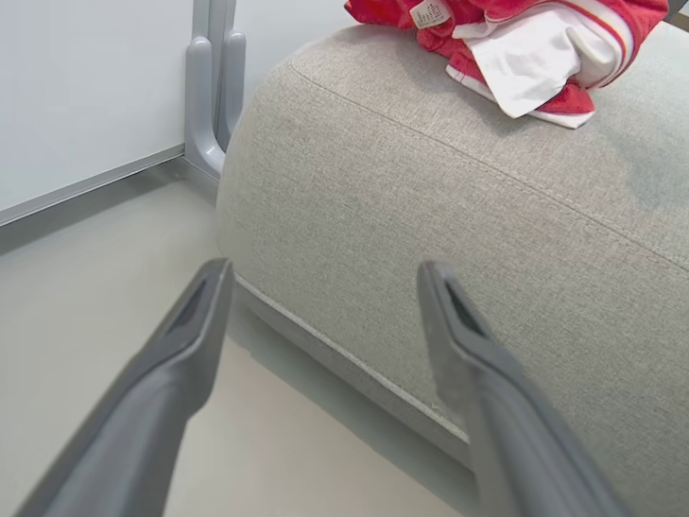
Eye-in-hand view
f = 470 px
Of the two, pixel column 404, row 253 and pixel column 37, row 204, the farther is pixel column 37, row 204.
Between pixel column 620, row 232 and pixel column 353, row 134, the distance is 19.3 cm.
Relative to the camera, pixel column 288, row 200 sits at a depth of 38.5 cm.
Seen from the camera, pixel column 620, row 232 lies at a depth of 30.6 cm.
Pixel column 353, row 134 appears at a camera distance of 35.0 cm.
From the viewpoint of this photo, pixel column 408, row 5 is 38.1 cm away.
